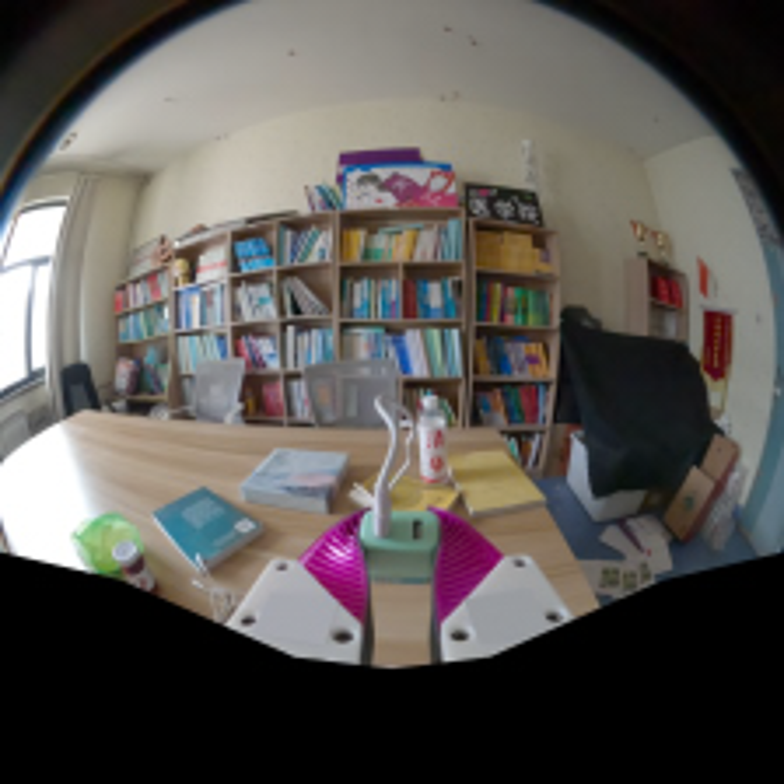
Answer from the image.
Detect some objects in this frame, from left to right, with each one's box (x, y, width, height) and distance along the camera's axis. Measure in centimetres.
stack of books: [119, 304, 49, 39]; 197.4 cm
teal book: [154, 486, 108, 81]; 47.5 cm
stack of books: [178, 284, 50, 45]; 191.5 cm
stack of books: [234, 280, 42, 42]; 186.7 cm
stack of books: [234, 336, 46, 35]; 194.3 cm
stack of books: [280, 228, 52, 38]; 179.4 cm
stack of books: [280, 276, 49, 42]; 183.7 cm
stack of books: [287, 326, 49, 45]; 190.0 cm
gray mesh chair: [304, 360, 95, 67]; 148.6 cm
stack of books: [340, 276, 59, 42]; 184.1 cm
stack of books: [343, 217, 119, 45]; 179.1 cm
stack of books: [402, 276, 60, 42]; 183.0 cm
white bottle: [416, 396, 32, 87]; 63.9 cm
wooden bookshelf: [466, 217, 94, 259]; 173.8 cm
stack of books: [472, 336, 78, 42]; 188.9 cm
stack of books: [476, 280, 77, 46]; 179.7 cm
stack of books: [476, 385, 74, 42]; 190.5 cm

